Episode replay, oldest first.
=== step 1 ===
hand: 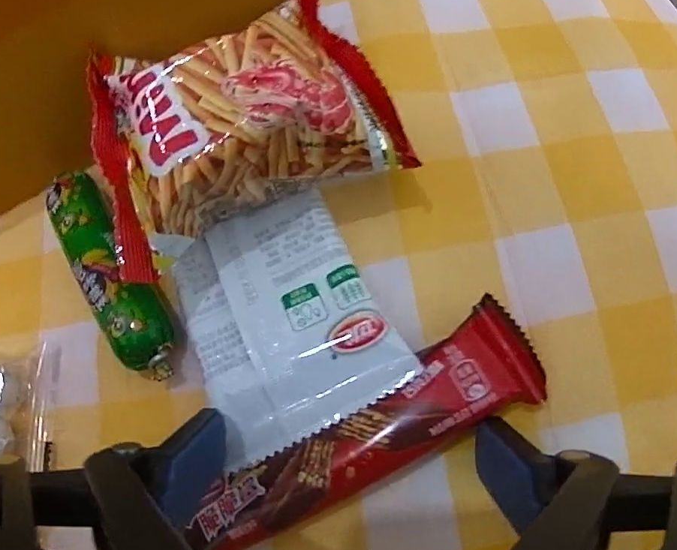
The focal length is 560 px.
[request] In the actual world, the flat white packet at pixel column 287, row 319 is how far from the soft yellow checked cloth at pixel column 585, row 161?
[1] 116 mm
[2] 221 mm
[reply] 1
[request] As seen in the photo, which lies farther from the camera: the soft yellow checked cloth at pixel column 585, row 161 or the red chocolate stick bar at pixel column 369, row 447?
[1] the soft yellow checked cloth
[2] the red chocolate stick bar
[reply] 1
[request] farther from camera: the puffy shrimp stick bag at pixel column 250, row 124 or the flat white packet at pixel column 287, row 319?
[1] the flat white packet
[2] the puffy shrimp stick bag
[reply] 1
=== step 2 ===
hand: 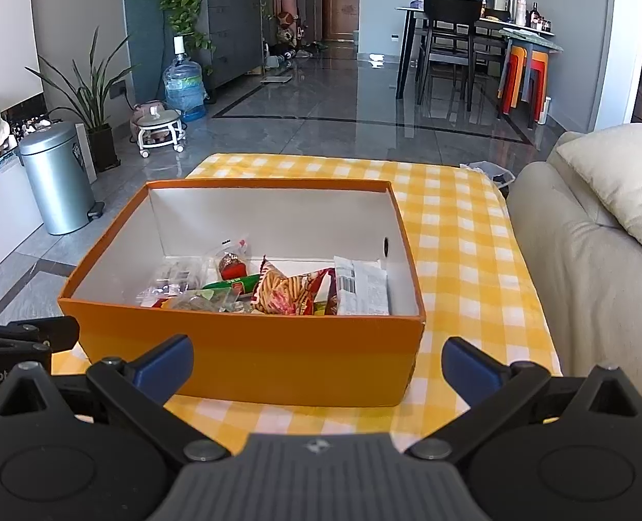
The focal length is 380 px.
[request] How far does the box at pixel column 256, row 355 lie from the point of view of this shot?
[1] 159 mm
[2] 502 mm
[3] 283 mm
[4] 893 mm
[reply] 3
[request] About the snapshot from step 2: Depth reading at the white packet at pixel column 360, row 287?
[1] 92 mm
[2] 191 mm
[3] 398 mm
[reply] 3
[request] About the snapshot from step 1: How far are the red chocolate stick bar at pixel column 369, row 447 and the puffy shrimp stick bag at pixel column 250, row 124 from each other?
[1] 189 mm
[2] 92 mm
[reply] 2
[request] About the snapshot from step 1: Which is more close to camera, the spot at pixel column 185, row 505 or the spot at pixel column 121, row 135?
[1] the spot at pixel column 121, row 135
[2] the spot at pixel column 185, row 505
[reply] 2
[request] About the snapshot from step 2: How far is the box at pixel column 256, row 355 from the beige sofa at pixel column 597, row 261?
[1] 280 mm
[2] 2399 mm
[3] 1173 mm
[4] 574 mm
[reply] 4
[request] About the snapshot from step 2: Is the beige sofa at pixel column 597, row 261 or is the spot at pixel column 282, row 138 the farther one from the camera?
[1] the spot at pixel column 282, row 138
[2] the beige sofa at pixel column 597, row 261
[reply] 1
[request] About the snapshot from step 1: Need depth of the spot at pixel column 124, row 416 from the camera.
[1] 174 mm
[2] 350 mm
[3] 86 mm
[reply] 1
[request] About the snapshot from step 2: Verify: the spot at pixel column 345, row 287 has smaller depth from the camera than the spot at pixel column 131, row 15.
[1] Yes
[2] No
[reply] 1
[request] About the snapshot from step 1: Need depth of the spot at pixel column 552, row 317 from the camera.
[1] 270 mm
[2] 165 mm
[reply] 2
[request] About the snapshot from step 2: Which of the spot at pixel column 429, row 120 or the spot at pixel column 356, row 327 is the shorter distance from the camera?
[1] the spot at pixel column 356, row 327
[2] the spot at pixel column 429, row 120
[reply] 1
